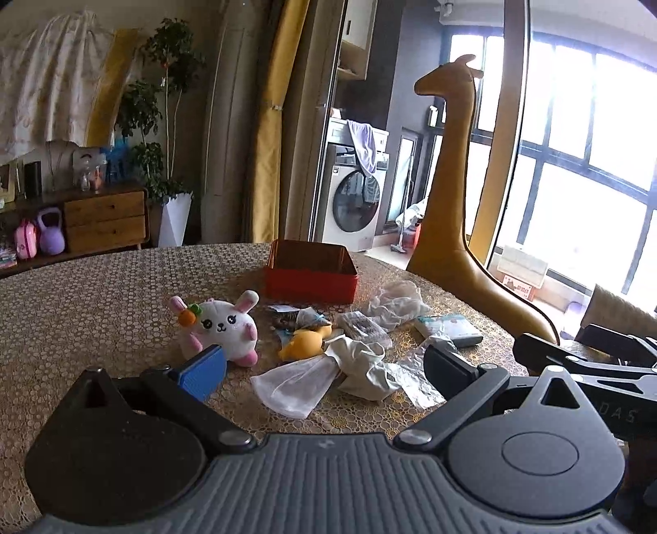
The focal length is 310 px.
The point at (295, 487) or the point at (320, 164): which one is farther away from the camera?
point at (320, 164)

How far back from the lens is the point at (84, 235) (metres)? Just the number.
1.30

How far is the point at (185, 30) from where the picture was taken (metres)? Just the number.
1.17

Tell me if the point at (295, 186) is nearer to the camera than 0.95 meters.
no

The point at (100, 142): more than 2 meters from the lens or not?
no

